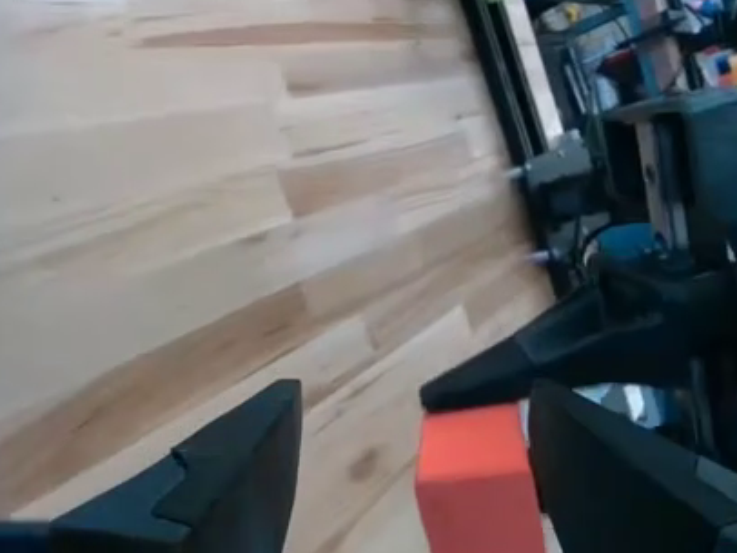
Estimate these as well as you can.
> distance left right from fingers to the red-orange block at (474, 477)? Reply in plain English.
It's 0.016 m right.
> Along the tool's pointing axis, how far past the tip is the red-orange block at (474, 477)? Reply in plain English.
That'd be 0.029 m.
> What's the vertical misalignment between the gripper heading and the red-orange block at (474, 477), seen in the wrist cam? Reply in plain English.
That's 0.036 m down, gripper frame.
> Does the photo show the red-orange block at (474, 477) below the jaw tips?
Yes.
